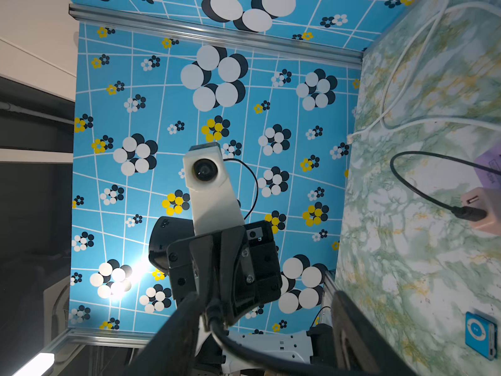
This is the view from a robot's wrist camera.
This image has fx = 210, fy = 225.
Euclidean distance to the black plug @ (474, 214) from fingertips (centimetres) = 25.3
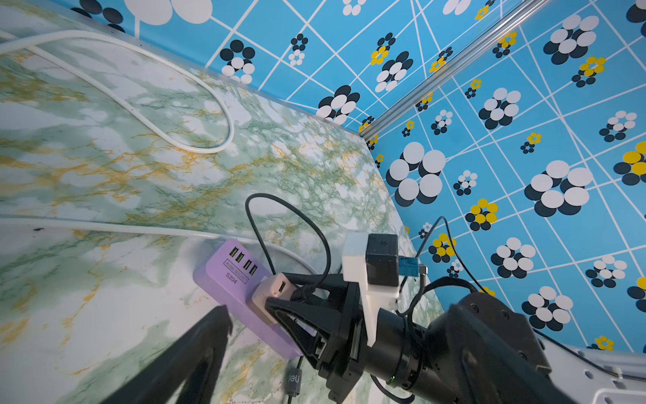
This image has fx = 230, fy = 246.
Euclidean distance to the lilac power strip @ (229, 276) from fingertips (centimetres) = 20.3
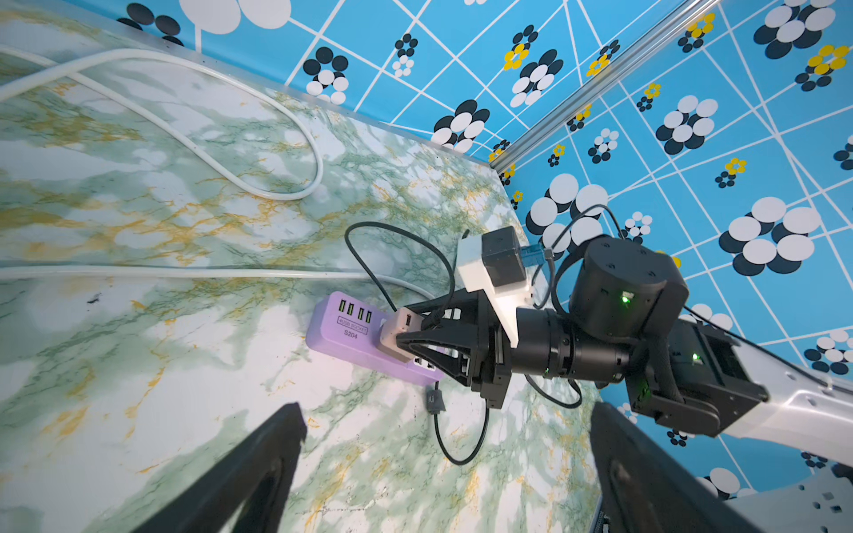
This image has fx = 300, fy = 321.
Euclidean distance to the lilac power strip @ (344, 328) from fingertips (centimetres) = 22.3
